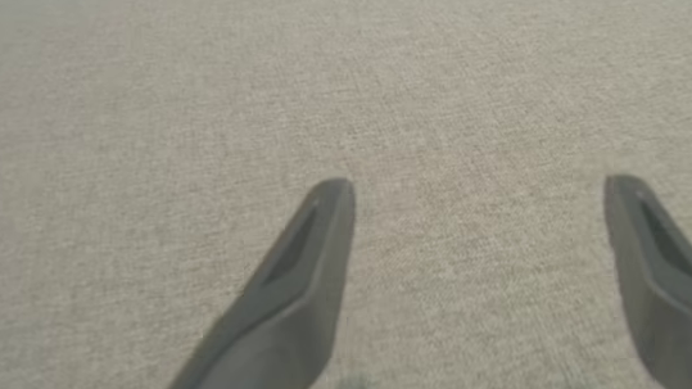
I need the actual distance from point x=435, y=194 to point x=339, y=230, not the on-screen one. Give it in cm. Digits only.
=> 8.7
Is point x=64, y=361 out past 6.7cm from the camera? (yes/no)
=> Yes.
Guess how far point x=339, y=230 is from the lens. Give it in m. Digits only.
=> 0.094
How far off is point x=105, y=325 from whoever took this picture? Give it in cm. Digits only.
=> 15.7
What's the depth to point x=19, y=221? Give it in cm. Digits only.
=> 18.6
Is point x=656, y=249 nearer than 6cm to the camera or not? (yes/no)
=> No.
